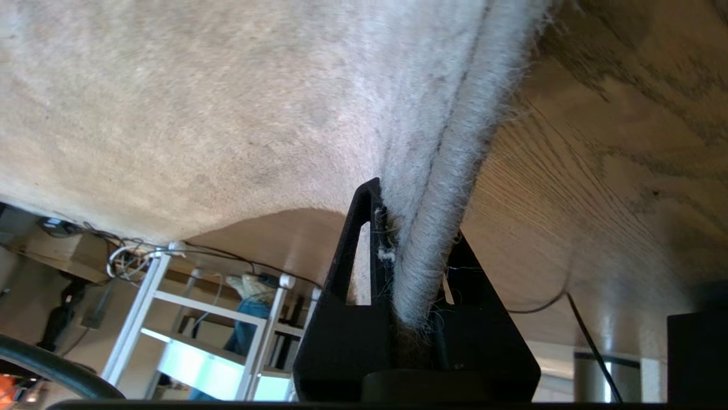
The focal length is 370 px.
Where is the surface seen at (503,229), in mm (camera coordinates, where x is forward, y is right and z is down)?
(442, 165, 21)

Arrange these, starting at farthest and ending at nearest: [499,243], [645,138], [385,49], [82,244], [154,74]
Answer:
[82,244], [499,243], [154,74], [645,138], [385,49]

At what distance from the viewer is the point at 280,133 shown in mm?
346

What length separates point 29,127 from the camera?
47.7 centimetres

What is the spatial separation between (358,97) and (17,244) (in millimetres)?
1615

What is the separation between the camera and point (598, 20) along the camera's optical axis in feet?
0.575

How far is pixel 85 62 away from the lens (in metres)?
0.302

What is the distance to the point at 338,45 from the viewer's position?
21.5 cm

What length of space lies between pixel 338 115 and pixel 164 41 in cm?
13.0

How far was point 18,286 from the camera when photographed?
56.62 inches

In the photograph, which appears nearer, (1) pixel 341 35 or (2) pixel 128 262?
(1) pixel 341 35

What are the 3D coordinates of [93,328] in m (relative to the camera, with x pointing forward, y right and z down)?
(1.807, -1.334, 0.575)

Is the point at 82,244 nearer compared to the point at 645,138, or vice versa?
the point at 645,138

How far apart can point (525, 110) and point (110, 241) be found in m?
1.693

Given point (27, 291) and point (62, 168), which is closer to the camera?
point (62, 168)

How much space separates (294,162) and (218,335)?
7.973ft

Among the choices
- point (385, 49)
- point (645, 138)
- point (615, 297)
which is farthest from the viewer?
point (615, 297)

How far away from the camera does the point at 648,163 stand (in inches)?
10.65

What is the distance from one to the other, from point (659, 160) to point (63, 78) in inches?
19.80

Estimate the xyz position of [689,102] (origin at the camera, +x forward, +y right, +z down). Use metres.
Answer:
(0.211, 0.187, -0.063)

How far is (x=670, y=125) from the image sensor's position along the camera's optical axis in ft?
0.758

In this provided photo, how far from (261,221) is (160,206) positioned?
0.756ft

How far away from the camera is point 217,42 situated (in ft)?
0.806
